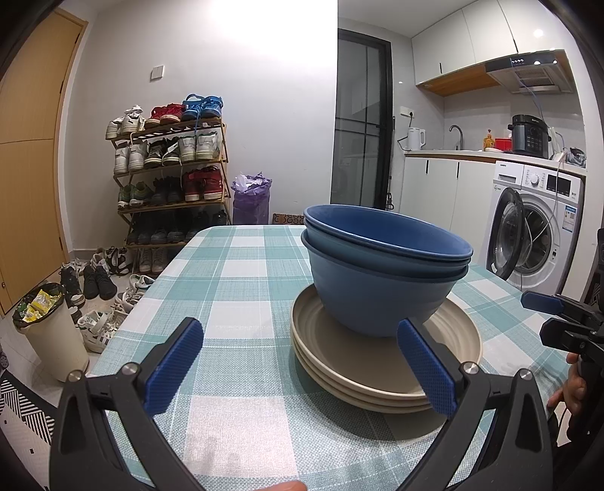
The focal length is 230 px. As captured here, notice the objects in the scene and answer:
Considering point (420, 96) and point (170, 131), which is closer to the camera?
point (170, 131)

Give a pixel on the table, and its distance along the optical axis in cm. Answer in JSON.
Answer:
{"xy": [234, 286], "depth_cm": 33.3}

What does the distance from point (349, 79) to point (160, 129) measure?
1.769m

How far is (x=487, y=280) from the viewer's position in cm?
38.0

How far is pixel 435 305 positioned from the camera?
159 millimetres

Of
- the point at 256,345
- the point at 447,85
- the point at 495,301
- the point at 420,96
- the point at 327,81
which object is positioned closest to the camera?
the point at 256,345

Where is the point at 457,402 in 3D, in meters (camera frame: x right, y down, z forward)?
(0.052, 0.051, 0.051)

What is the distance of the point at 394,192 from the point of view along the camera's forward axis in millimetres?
2176

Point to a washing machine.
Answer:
[535,234]

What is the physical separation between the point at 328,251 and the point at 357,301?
0.043 metres

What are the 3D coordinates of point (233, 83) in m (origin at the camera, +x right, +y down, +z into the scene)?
(-0.415, -1.032, 1.110)

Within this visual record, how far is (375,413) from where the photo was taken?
5.68 inches

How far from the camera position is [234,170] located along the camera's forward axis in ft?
4.305

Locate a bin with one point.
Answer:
[49,328]

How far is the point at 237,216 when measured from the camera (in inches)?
44.03

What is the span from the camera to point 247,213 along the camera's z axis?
3.619 feet

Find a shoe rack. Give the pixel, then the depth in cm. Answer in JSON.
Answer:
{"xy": [170, 177], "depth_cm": 112.7}

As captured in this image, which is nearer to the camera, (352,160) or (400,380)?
(400,380)

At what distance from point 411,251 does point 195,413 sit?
0.197 meters

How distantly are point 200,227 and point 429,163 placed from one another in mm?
1855

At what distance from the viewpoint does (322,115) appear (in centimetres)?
126.9
